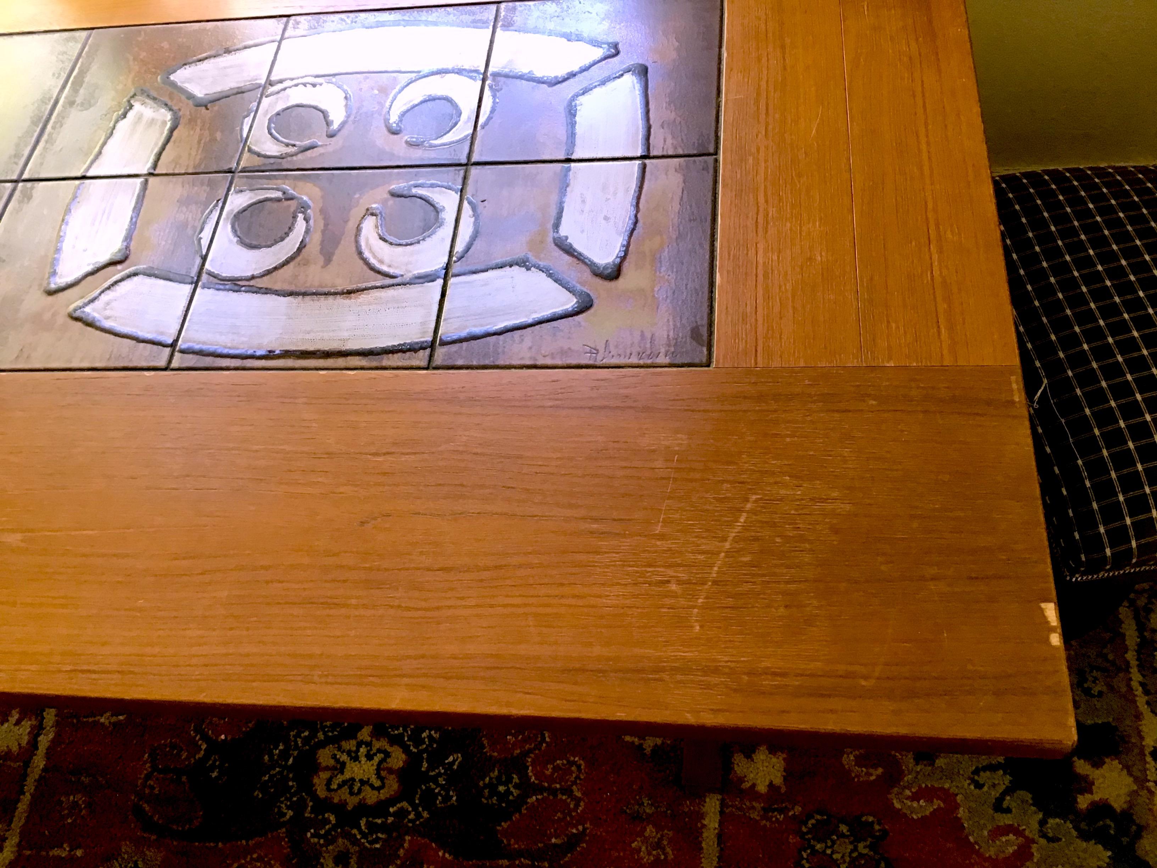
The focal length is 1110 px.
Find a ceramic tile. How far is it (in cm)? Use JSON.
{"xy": [325, 270], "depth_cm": 65.5}
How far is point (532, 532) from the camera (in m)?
0.544
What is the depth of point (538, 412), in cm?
58.3
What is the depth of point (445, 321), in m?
0.624
